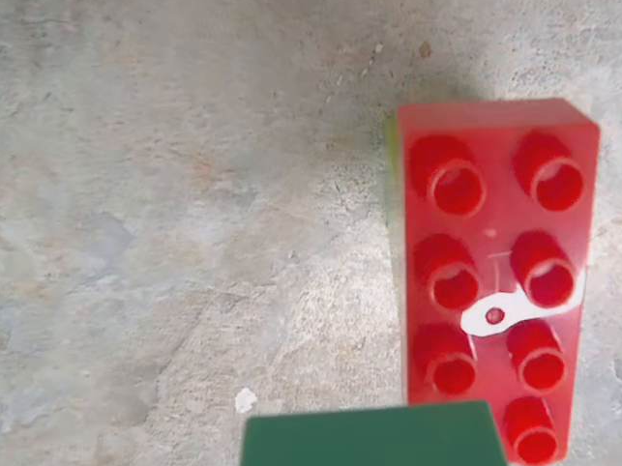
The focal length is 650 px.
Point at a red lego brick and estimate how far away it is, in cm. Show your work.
Pixel: (496, 164)
Edges: (406, 270), (582, 286)
Size in the image = √((582 - 406)² + (286 - 270)²) = 177 px
Actual size ≈ 3.1 cm
Depth = focal length × actual size / size in the image = 650 × 3.1 / 177 = 11.4 cm
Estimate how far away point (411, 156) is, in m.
0.10
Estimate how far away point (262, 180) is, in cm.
17.7
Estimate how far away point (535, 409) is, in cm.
12.2
